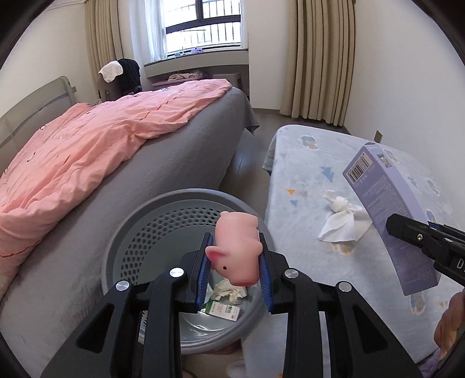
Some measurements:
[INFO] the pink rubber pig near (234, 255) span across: 2.8 cm
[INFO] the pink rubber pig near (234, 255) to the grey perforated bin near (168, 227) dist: 29.0 cm
